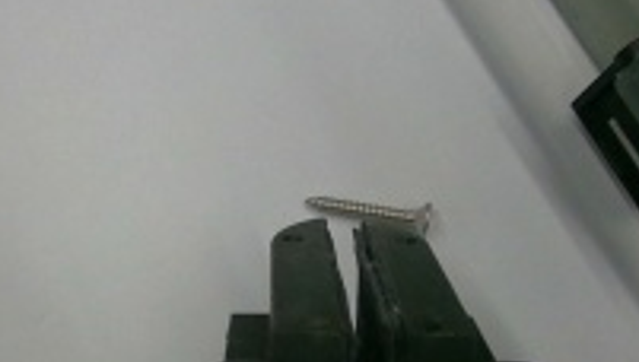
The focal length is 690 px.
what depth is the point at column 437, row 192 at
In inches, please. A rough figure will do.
I'd say 6 inches.
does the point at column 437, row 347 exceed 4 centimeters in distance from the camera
Yes
